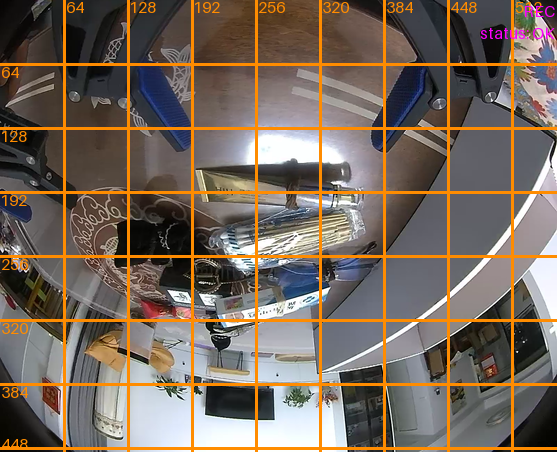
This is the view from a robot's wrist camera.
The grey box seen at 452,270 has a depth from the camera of 141 mm.
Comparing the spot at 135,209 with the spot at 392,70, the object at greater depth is the spot at 135,209.
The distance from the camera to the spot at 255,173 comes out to 182 mm.
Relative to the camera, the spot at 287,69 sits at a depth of 128 mm.
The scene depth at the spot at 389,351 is 377 mm.
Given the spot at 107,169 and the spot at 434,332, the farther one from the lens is the spot at 434,332.
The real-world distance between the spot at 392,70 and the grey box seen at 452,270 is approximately 175 mm.
